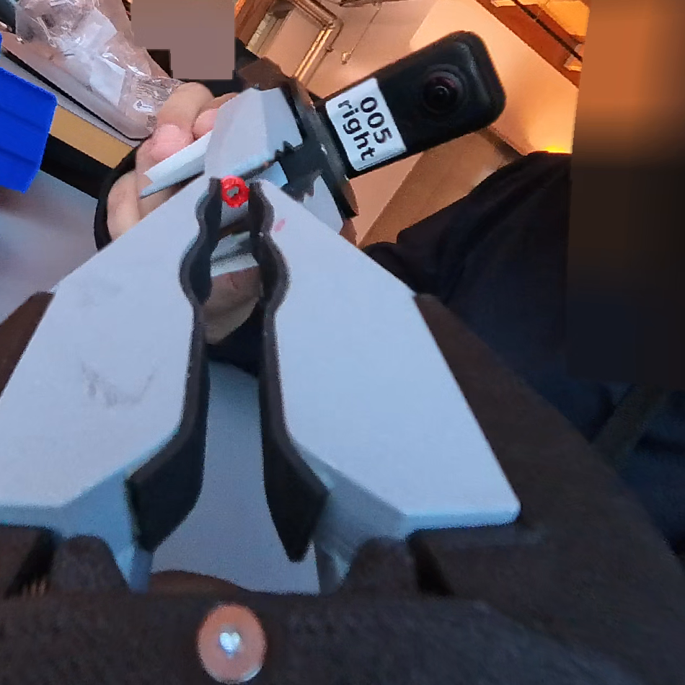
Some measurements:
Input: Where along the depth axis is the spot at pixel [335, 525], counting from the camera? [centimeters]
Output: Approx. 7.5 cm.
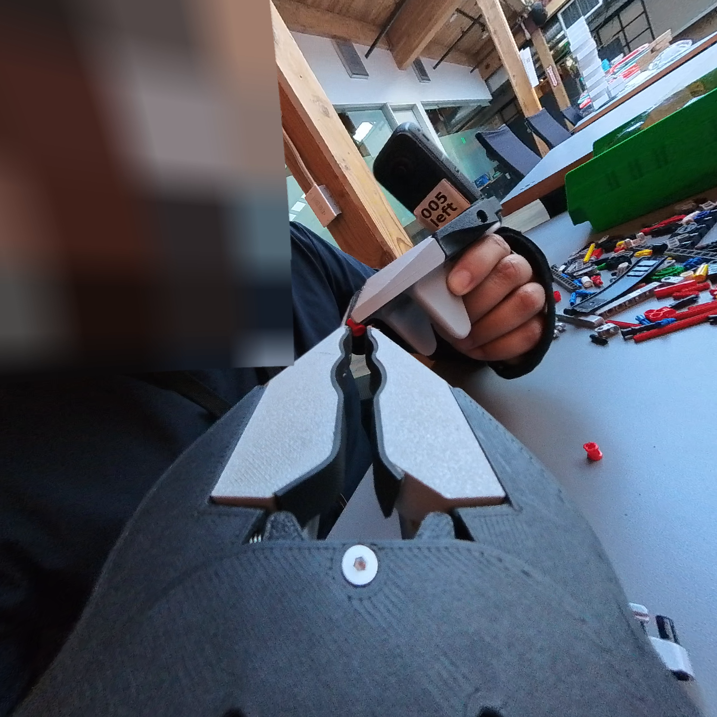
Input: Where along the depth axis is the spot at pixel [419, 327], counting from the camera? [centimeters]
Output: Approx. 20.0 cm.
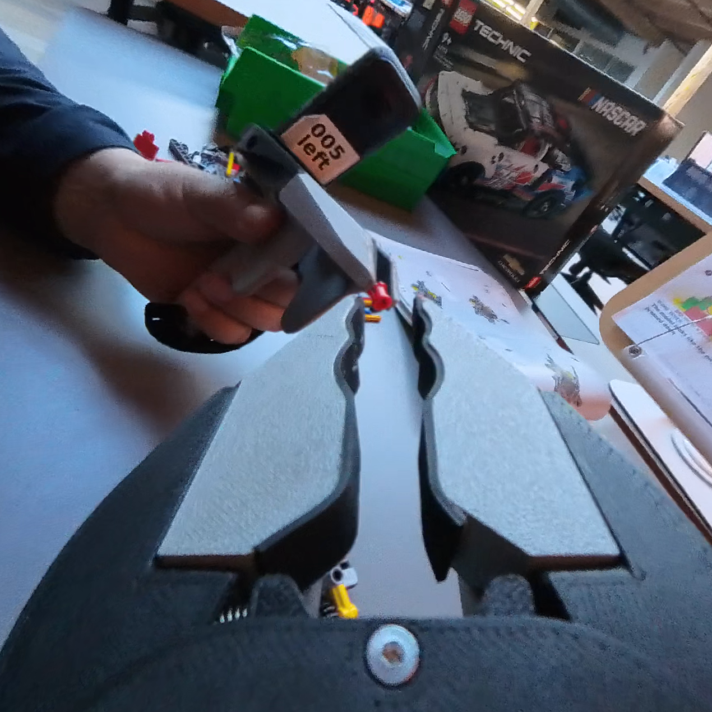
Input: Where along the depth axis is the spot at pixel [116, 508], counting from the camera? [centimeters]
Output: Approx. 7.4 cm.
